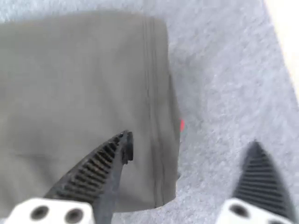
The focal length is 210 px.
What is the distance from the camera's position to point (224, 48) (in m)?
0.28

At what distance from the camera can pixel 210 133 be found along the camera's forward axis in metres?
0.27

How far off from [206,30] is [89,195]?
26.3 cm

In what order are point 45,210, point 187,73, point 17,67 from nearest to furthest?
point 45,210 → point 17,67 → point 187,73

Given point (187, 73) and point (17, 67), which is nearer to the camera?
point (17, 67)

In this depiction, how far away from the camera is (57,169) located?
168mm

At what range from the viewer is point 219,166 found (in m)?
0.27

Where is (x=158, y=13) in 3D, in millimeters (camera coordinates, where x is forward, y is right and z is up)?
(264, 14, 119)

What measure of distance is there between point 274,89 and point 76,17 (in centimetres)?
26.8

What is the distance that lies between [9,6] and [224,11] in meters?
0.26

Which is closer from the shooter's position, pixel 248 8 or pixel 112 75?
pixel 112 75

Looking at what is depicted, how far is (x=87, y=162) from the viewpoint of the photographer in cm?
7.8

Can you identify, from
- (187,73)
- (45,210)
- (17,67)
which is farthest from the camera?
(187,73)

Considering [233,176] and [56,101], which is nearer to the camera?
[56,101]

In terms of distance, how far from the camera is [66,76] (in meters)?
0.17

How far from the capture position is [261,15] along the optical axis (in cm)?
28.9

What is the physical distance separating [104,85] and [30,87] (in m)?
0.06

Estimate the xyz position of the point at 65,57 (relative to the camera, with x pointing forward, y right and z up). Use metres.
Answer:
(0.176, -0.067, 0.043)

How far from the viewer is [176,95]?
266mm

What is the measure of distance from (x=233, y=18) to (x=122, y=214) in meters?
0.28

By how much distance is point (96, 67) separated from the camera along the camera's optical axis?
0.18m

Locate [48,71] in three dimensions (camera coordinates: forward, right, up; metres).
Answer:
(0.173, -0.080, 0.031)

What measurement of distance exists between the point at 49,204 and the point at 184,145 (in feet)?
0.73
